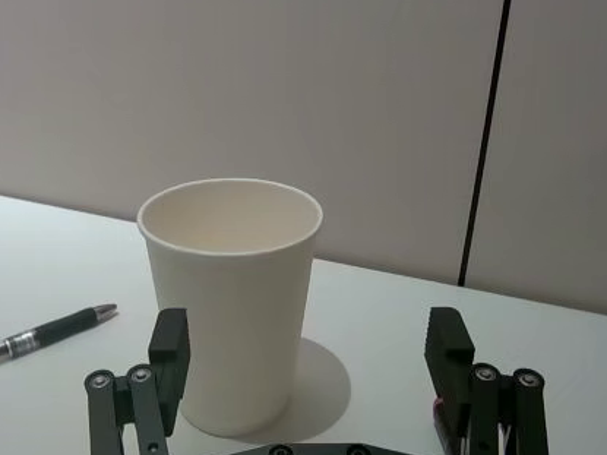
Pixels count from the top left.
Question: Of the spot at (9,291) and the spot at (142,356), which lies nearer to the camera?
Answer: Going with the spot at (142,356).

Question: From the camera's viewpoint, is the spot at (48,392) closer in than the spot at (388,154)?
Answer: yes

Question: What distance is the spot at (193,189) from the camera at? No need to be exact.
Answer: I'd estimate 0.30 m.

Question: I need to know which of the spot at (569,411) and the spot at (5,192) is farther from the camera.
Answer: The spot at (5,192), by depth.

Question: How long would a straight line from the spot at (388,154) to the spot at (5,192) be? No need to be exact.
Answer: Close to 0.39 m.

